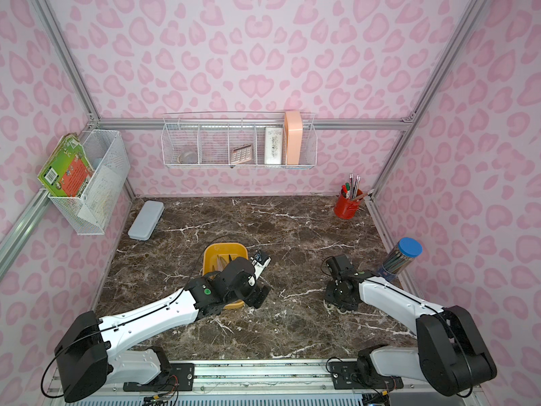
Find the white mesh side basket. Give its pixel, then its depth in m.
(81, 175), 0.795 m
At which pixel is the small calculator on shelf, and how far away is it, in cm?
(244, 153), 95.9 cm
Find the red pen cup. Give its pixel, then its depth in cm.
(345, 208), 112.9 cm
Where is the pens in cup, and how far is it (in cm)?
(349, 190), 110.5 cm
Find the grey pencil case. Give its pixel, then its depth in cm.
(147, 217), 113.3 cm
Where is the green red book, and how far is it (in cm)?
(66, 173), 72.9 cm
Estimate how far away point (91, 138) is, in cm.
89.0
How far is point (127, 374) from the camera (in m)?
0.54
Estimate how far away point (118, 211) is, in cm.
117.1
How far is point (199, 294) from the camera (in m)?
0.55
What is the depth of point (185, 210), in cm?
118.4
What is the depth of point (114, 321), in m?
0.45
